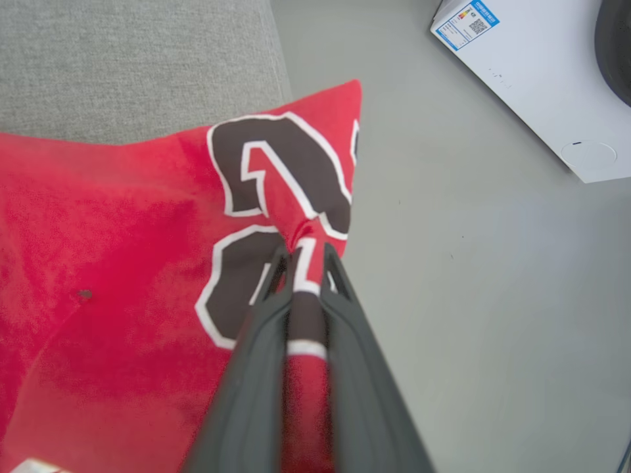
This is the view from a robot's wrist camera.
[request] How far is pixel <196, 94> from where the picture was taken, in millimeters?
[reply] 173 millimeters
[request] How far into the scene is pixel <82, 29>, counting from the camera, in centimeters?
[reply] 14.8 centimeters
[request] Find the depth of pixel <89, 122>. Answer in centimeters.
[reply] 14.7 centimeters
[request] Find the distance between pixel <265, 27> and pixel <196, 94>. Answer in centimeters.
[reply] 7.4 centimeters
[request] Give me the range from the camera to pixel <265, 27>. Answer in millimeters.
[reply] 205 millimeters
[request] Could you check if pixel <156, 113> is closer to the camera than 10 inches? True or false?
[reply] true
